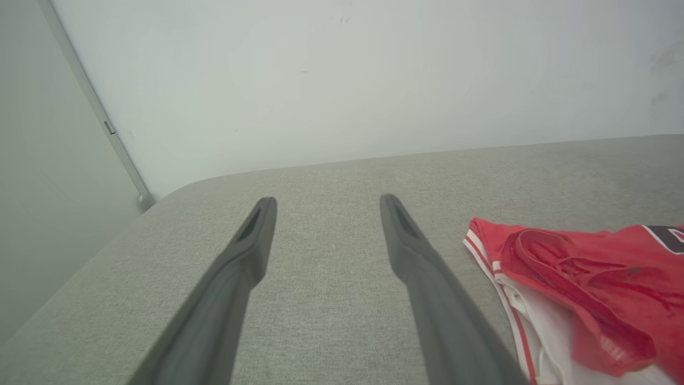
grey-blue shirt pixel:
not in view
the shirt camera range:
7.0 inches
